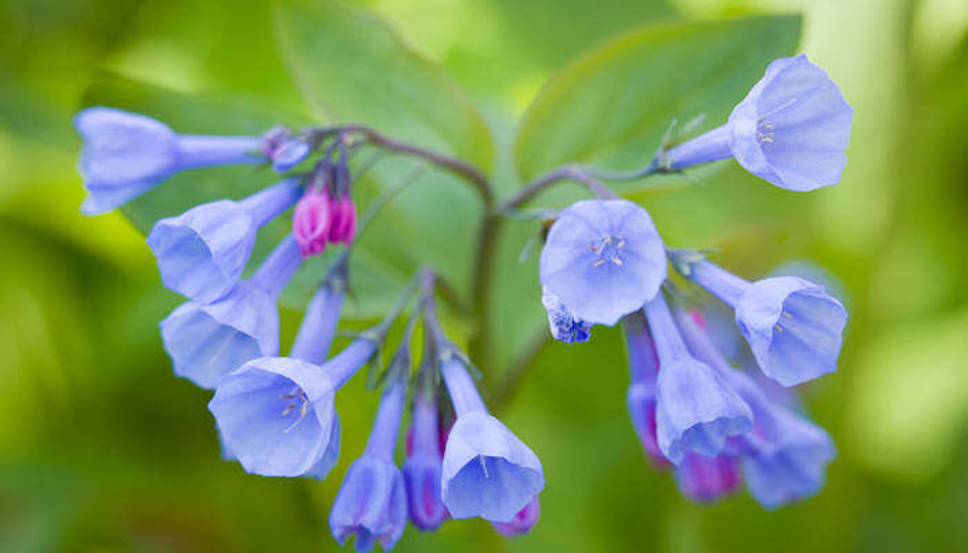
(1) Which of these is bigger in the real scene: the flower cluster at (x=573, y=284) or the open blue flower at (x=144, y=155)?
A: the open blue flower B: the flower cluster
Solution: B
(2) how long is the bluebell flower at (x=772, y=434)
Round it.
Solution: 3 cm
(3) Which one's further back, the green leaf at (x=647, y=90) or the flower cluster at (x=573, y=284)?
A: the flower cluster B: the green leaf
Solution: B
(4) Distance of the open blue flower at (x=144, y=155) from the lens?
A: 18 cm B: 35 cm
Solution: A
